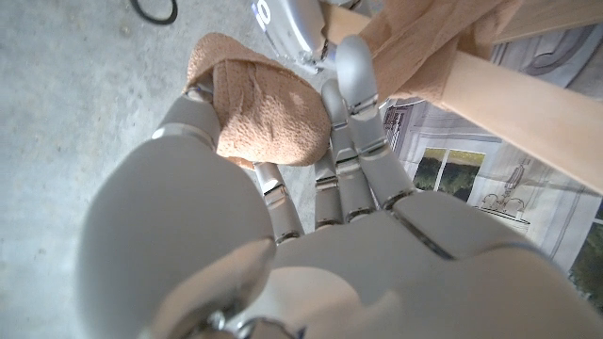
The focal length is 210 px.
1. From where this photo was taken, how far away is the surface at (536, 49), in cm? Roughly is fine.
Approximately 46 cm.
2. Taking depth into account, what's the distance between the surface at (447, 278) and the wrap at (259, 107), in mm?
I get 87 mm.
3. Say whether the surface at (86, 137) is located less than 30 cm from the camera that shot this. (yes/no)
no
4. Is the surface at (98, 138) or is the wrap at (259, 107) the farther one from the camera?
The surface at (98, 138) is further away.
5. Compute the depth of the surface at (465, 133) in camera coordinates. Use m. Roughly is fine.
I'd estimate 0.55 m.
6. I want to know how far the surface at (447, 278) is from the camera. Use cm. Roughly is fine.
5 cm.
